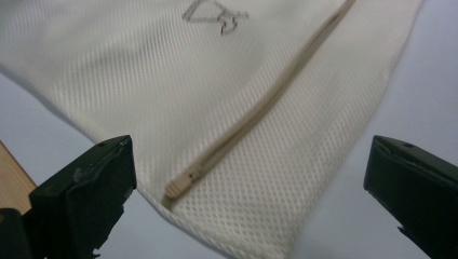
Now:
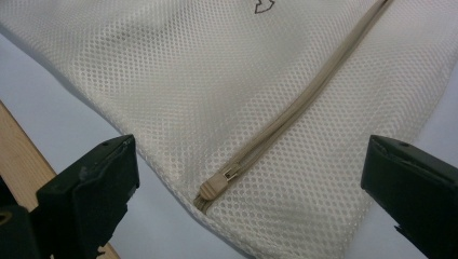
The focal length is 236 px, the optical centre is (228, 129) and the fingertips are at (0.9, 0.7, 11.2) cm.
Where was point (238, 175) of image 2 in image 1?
[202, 175]
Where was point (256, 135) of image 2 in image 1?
[218, 139]
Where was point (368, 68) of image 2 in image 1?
[320, 75]
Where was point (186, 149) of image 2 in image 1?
[156, 156]
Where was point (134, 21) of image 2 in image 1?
[112, 45]
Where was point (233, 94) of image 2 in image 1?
[200, 105]
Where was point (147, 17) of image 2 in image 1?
[123, 42]
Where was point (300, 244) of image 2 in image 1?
[256, 231]
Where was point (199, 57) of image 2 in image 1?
[171, 75]
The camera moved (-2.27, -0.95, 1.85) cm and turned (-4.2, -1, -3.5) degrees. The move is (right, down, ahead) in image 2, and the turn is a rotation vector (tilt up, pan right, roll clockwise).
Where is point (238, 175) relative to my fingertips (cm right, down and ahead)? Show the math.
Same point in image 1: (202, 175)
Lens distortion: small
Corrected for the turn = (202, 175) rotated by (4.2, 1, 3.5) degrees = (204, 156)
Shift in x = 204 − 238 = -34 px
Pixels from centre = 204 − 228 = -24 px
Depth = (focal length × move right − pixels from centre × move ahead) / shift = (236 × (-2.27) − (-24) × 1.85) / (-34) = (-535.72 − (-44.4)) / (-34) = -491.32 / (-34) = 14.5 cm
Right of the camera = (x − centre x) × depth / focal length = (238 − 228) × 14.5 / 236 = 0.6 cm
Down from the camera = (y − centre y) × depth / focal length = (175 − 129) × 14.5 / 236 = 2.8 cm
Offset = (right, down, depth) − fingertips = (0.6, 2.8, 14.5) − (0.9, 0.7, 11.2) = (-0.3, 2.1, 3.3) cm
Would the fingertips close on that exact spot? no
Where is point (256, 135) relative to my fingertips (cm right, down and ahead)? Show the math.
Same point in image 1: (218, 139)
Lens distortion: small
Corrected for the turn = (218, 139) rotated by (4.2, 1, 3.5) degrees = (222, 121)
Shift in x = 222 − 256 = -34 px
Pixels from centre = 222 − 228 = -6 px
Depth = (focal length × move right − pixels from centre × move ahead) / shift = (236 × (-2.27) − (-6) × 1.85) / (-34) = (-535.72 − (-11.1)) / (-34) = -524.62 / (-34) = 15.4 cm
Right of the camera = (x − centre x) × depth / focal length = (256 − 228) × 15.4 / 236 = 1.8 cm
Down from the camera = (y − centre y) × depth / focal length = (135 − 129) × 15.4 / 236 = 0.4 cm
Offset = (right, down, depth) − fingertips = (1.8, 0.4, 15.4) − (0.9, 0.7, 11.2) = (0.9, -0.3, 4.2) cm
Would the fingertips close on that exact spot? no
